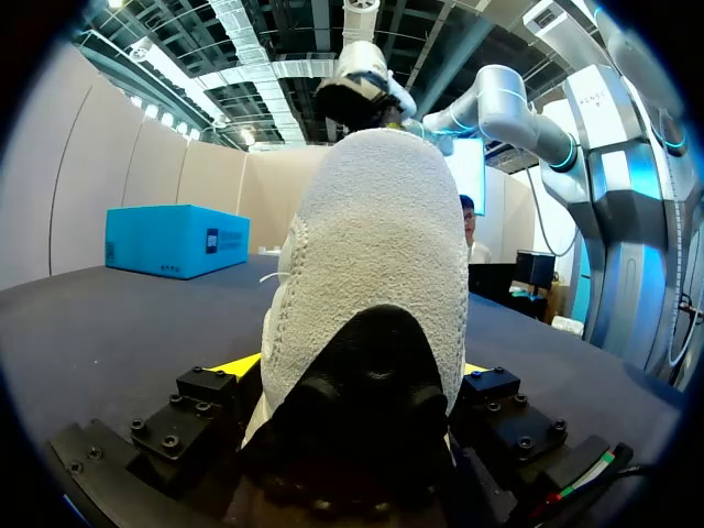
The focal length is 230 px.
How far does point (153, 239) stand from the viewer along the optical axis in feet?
1.10

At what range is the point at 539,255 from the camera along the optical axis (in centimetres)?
182.8

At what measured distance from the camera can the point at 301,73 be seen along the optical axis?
2819mm

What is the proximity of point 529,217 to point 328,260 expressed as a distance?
320.9 centimetres

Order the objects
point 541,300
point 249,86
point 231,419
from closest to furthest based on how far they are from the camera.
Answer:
point 231,419
point 541,300
point 249,86

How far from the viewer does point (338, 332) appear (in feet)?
0.21

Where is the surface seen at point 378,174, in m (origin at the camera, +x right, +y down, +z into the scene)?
(0.010, -0.033, 0.076)

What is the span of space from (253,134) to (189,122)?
5.800 feet

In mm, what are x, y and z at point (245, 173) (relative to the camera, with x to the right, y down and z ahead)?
(-1209, -1111, 2341)

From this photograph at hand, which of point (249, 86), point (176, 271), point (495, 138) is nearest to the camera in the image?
point (176, 271)

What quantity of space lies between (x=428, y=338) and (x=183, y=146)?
2.73 meters

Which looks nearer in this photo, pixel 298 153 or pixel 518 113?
pixel 518 113

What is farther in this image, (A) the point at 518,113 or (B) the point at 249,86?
(B) the point at 249,86

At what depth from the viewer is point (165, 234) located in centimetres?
33.9

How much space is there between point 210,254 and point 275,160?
224.0 centimetres

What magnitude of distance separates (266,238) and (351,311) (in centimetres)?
248.4

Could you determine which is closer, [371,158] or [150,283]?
[371,158]

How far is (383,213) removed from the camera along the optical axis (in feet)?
0.24

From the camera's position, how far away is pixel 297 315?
0.07m

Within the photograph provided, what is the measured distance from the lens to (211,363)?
0.14m

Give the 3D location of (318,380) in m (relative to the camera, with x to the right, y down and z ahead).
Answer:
(-0.009, 0.031, 0.059)

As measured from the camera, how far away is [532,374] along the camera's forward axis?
0.478ft
